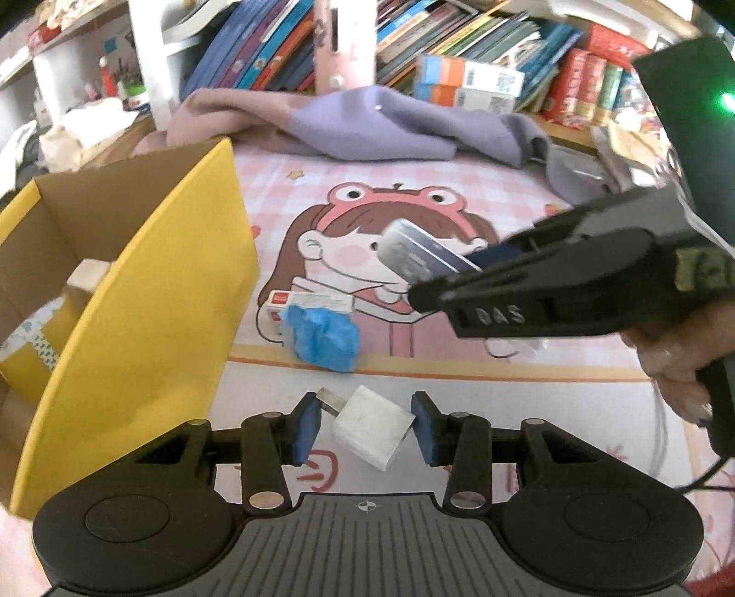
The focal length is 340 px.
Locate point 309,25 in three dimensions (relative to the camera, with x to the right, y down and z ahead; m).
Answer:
(-0.086, -0.424, 0.359)

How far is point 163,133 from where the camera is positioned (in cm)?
35.1

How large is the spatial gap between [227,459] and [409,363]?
0.479 feet

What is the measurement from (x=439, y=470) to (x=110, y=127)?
50.3 centimetres

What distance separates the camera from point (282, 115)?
33.2 centimetres

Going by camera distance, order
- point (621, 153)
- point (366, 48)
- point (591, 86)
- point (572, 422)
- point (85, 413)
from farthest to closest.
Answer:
point (591, 86), point (366, 48), point (621, 153), point (572, 422), point (85, 413)

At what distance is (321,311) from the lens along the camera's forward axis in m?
0.196

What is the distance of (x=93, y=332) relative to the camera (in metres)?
0.093

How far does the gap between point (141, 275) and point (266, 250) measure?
0.163 metres

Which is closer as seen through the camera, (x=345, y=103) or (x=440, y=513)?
(x=440, y=513)

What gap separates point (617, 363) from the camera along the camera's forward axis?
216mm

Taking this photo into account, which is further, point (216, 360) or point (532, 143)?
point (532, 143)

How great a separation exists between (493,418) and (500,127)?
351 millimetres

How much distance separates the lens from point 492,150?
0.372 meters

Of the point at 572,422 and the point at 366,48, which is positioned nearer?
the point at 572,422

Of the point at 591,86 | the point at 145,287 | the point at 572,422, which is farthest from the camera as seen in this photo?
the point at 591,86

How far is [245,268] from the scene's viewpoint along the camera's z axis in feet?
0.749

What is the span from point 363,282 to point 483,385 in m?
0.115

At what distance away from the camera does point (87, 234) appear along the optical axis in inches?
8.85

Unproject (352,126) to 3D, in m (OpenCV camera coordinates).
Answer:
(-0.018, -0.210, 0.337)

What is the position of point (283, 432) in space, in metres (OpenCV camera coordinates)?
(-0.025, 0.034, 0.095)

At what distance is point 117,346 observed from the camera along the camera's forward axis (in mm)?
107

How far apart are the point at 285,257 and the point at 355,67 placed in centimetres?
29.1
